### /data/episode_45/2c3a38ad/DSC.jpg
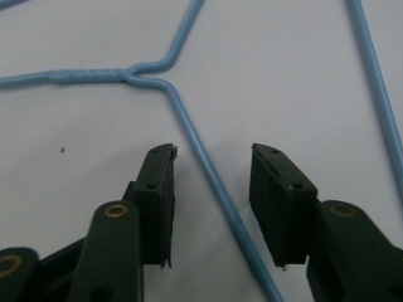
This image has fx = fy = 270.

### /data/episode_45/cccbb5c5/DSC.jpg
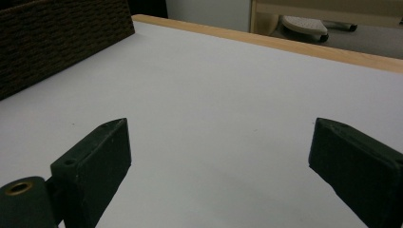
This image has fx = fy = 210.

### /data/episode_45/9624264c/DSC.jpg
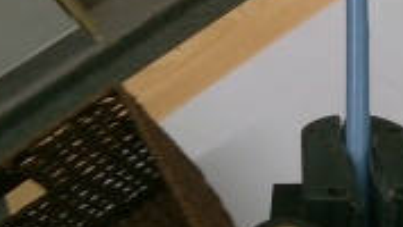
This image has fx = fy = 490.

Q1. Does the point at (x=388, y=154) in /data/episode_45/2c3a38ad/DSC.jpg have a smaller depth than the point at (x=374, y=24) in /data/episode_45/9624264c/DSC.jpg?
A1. yes

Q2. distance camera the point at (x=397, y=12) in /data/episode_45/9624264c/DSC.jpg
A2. 43.3cm

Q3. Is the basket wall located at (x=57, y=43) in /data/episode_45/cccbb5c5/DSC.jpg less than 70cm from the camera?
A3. yes

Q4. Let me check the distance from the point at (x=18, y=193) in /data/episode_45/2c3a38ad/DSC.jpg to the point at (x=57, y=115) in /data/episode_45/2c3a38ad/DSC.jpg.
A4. 3.5cm

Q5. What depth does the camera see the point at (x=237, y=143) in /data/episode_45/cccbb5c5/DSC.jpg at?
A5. 24.8cm

